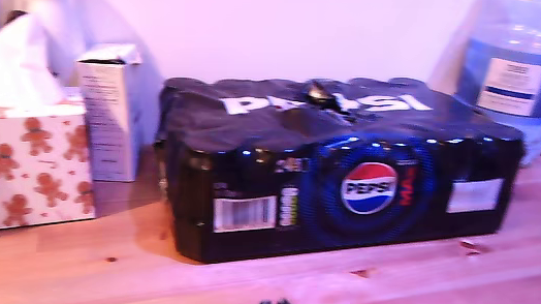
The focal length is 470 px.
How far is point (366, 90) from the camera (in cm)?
62.7
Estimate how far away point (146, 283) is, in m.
0.43
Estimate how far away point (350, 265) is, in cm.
48.3
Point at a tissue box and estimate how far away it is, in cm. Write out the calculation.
Position in the image: (27, 156)
Edge pixels: (19, 110), (32, 223)
Size in pixels = √((32 − 19)² + (223 − 110)²) = 114 px
Actual size ≈ 12.0 cm
Depth = focal length × actual size / size in pixels = 470 × 12.0 / 114 = 49.5 cm
